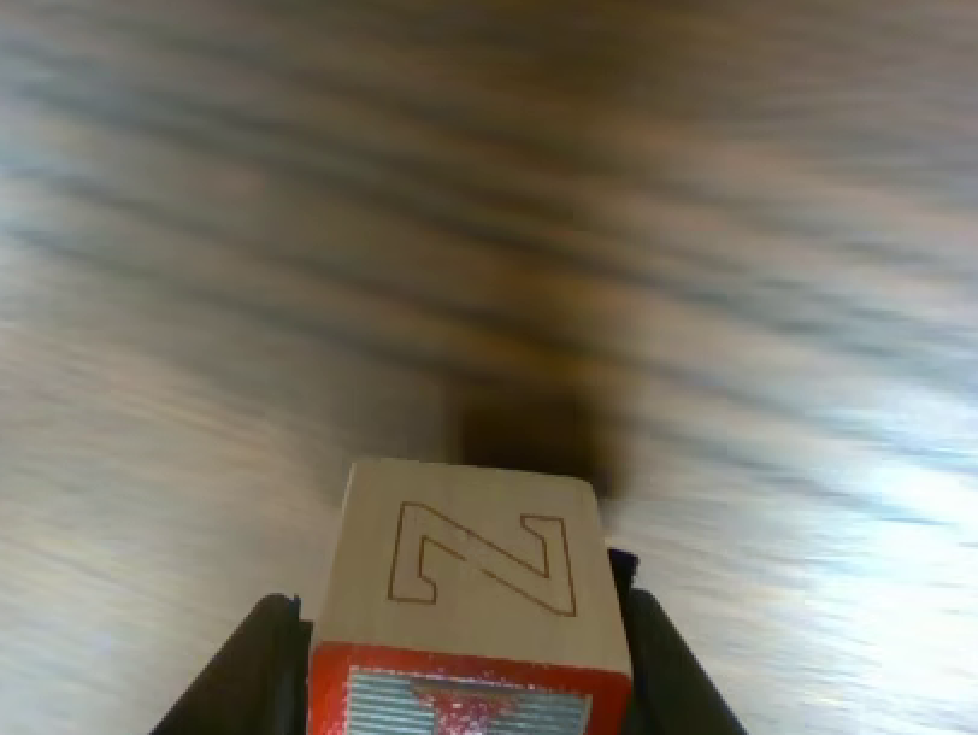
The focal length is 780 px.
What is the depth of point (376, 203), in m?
0.088
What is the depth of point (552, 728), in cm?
7.5
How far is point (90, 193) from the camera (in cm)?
9.9
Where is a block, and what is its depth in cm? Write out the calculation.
Pixel: (470, 678)
Edges: (314, 625), (620, 625)
Span in the image = 620 − 314 = 306 px
Real span ≈ 3.0 cm
Distance = focal length × real span ÷ span in the image = 780 × 3.0 ÷ 306 = 7.6 cm
